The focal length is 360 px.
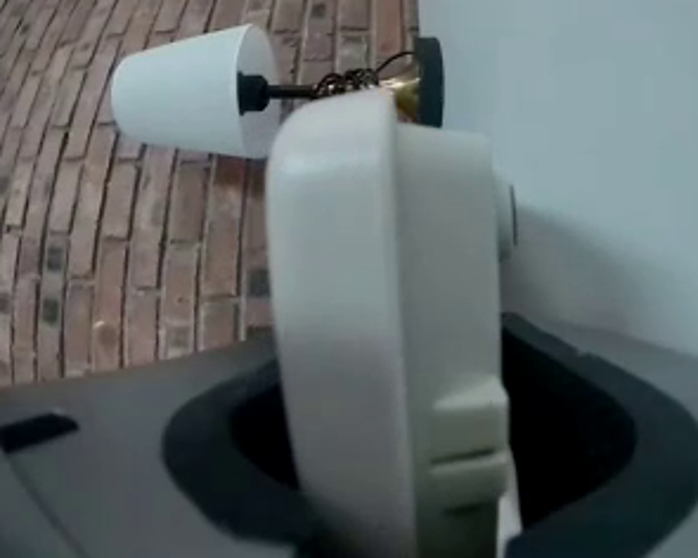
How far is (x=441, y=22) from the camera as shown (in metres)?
0.304

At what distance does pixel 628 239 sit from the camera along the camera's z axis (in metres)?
0.087

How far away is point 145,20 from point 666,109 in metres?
0.782

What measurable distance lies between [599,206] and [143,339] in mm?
558

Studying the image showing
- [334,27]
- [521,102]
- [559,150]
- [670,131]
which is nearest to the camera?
[670,131]

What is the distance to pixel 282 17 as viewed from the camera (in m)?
0.501

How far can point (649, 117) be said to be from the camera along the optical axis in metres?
0.065

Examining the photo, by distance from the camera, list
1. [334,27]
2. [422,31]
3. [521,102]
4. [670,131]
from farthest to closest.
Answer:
1. [334,27]
2. [422,31]
3. [521,102]
4. [670,131]

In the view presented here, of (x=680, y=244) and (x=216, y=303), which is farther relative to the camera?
(x=216, y=303)

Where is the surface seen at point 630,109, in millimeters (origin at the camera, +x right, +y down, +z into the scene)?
(79, -42, 72)

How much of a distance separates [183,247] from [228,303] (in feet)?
0.331

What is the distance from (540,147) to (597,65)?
55 millimetres

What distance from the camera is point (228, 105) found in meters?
0.328

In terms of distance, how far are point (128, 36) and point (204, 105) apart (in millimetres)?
407

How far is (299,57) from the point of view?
496 mm

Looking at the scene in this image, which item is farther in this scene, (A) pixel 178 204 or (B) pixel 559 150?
(A) pixel 178 204

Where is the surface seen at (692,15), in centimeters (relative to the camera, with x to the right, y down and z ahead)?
(7.6, -5.3, 4.1)

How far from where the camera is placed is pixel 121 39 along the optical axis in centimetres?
52.8

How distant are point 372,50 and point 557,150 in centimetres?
47.9

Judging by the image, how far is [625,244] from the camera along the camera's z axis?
89 mm

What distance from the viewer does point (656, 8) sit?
1.95 inches

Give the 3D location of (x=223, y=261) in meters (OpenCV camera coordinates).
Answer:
(-0.168, -0.018, 0.499)

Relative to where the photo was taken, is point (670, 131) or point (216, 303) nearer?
point (670, 131)
